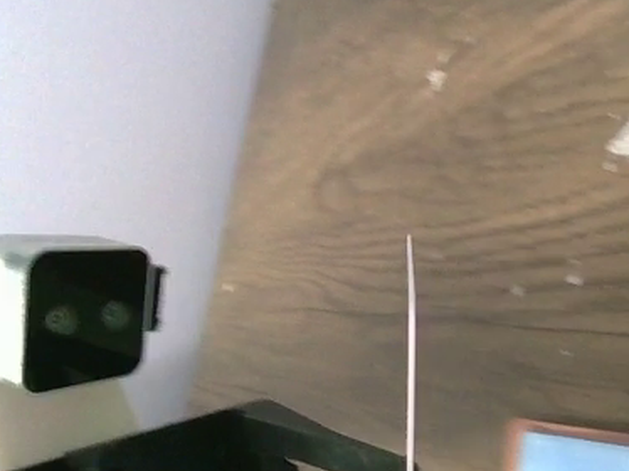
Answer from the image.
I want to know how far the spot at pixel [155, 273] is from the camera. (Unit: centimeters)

22.0

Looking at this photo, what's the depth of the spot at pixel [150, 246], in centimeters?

72.8

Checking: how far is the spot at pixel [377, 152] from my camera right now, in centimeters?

44.0

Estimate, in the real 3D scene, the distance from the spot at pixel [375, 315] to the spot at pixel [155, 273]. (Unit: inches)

7.6

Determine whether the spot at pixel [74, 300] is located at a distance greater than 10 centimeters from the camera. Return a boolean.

true

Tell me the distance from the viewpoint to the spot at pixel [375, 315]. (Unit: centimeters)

38.8

